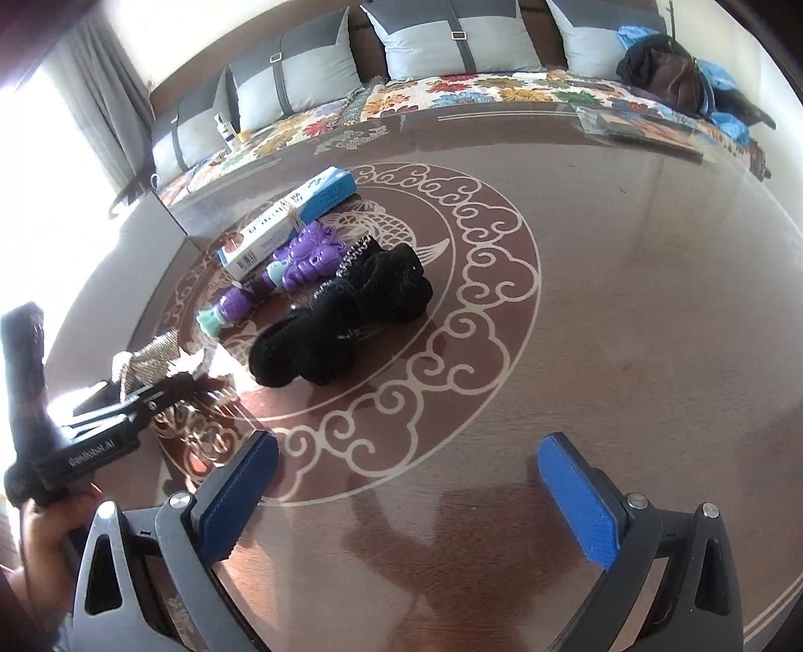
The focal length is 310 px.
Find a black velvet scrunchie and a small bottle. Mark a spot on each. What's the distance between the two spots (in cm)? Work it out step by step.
Black velvet scrunchie: at (377, 284), depth ~ 14.6 cm
Small bottle: at (224, 128), depth ~ 76.0 cm
Gap in the image plane ~ 98.2 cm
Depth gap = 76.0 - 14.6 = 61.4 cm
Total distance = sqrt(gap in the image plane**2 + depth gap**2) = sqrt(98.2**2 + 61.4**2) = 115.8 cm
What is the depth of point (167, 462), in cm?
16.6
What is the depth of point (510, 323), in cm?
16.1
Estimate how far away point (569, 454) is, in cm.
9.0
